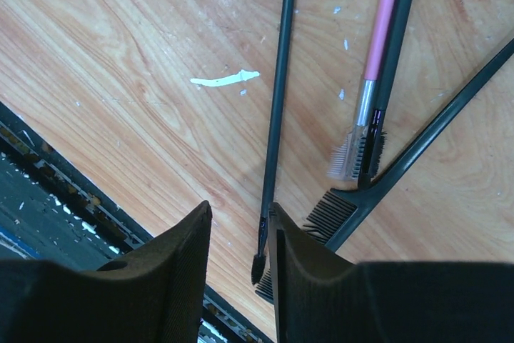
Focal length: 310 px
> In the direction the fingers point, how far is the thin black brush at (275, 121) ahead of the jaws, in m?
about 0.032 meters
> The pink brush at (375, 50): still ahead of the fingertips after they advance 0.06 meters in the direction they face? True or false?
false
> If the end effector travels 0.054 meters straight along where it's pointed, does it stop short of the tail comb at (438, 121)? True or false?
false
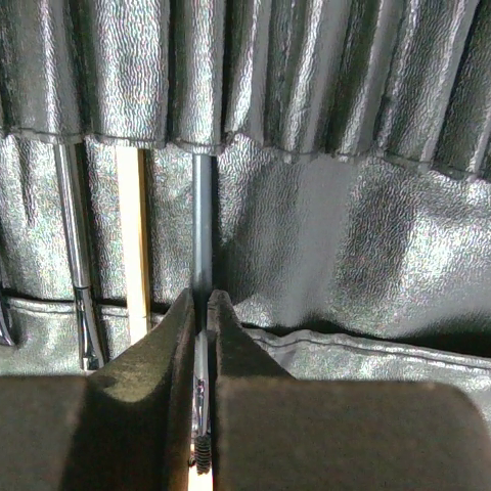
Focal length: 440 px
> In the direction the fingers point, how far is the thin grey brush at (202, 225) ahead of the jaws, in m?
about 0.008 meters
